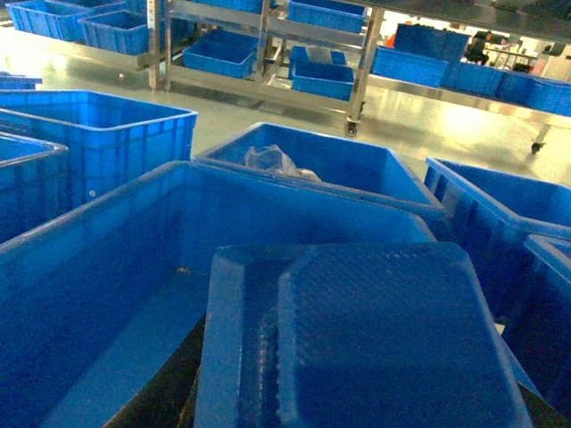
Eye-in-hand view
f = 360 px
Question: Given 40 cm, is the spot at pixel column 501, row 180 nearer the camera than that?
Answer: no

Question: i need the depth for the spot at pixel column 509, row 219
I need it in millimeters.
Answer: 482

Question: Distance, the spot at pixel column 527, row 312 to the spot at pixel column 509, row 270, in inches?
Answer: 2.6

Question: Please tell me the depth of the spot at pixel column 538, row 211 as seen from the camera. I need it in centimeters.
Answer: 90.0

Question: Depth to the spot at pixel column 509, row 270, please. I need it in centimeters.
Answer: 48.0

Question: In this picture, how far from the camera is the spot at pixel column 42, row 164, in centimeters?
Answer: 40.6

